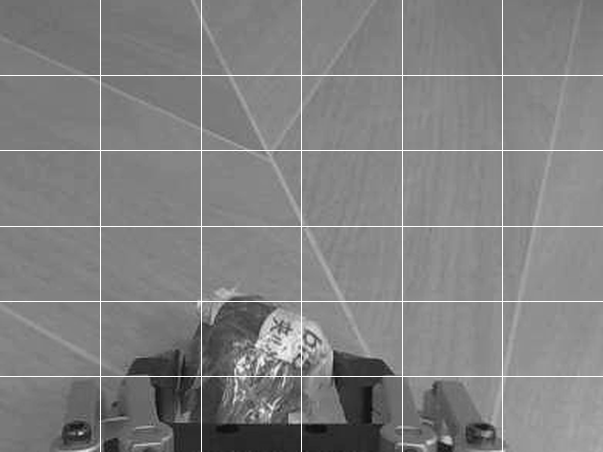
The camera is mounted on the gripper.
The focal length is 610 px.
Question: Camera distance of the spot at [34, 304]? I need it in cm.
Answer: 23.5 cm

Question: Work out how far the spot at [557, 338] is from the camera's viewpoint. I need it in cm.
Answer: 29.0 cm

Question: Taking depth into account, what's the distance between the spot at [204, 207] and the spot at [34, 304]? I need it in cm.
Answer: 9.1 cm

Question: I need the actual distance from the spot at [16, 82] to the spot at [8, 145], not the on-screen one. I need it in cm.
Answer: 4.9 cm

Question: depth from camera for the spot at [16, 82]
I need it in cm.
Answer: 31.1 cm

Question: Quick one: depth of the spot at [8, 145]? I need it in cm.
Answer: 28.3 cm

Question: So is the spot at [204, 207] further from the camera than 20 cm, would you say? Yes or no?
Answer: yes

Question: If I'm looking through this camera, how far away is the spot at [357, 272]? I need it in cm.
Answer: 28.6 cm

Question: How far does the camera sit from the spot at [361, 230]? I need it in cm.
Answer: 30.3 cm

